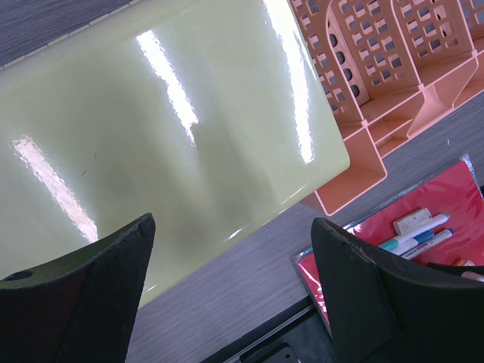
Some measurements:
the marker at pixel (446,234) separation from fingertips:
413mm.
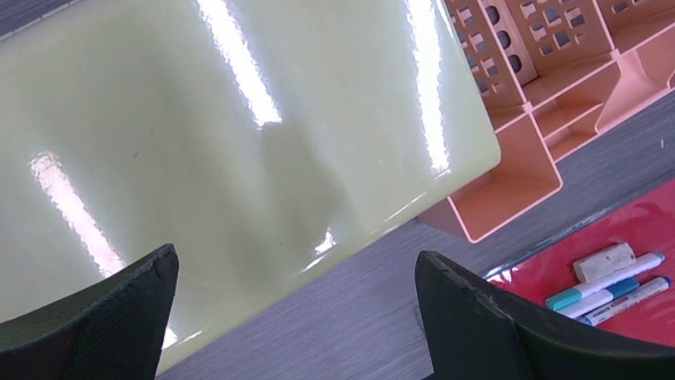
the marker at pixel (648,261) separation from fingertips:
418mm.
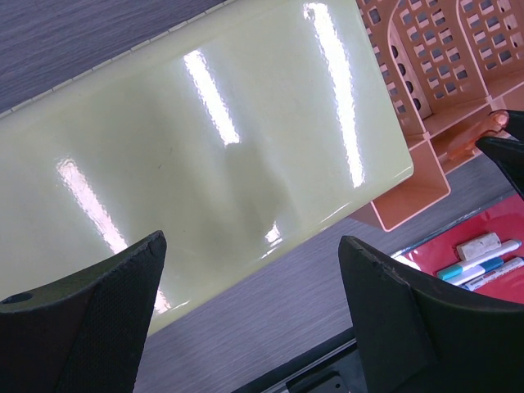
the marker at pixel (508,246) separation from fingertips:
429mm.
